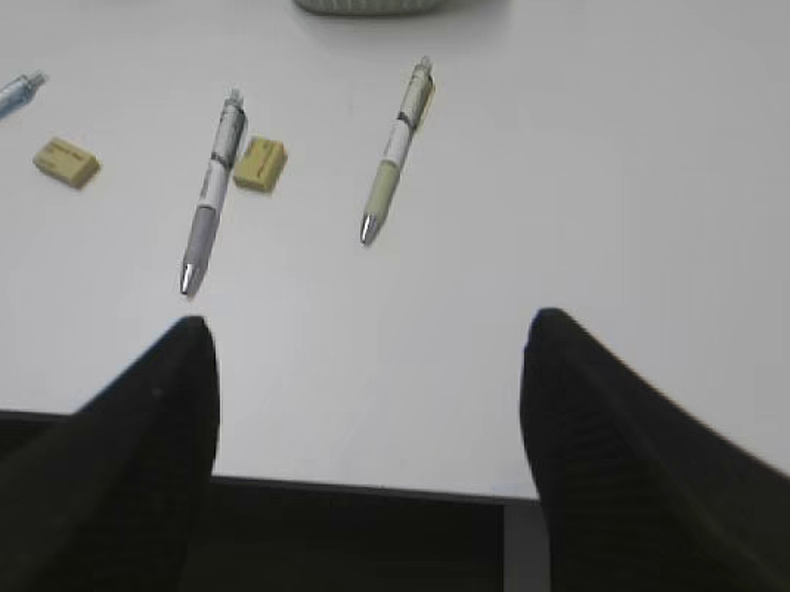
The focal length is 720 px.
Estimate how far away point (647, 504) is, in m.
0.075
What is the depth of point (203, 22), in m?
0.514
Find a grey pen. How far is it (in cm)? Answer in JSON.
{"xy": [16, 92], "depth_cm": 47.6}
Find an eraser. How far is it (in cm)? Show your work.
Pixel: (62, 161)
Opposite edges: (41, 150), (92, 175)
Apparent size = √((92 − 41)² + (175 − 150)²) = 57 px
True size ≈ 3.4 cm
Depth = focal length × true size ÷ apparent size = 720 × 3.4 ÷ 57 = 42.9 cm
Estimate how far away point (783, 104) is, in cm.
46.0
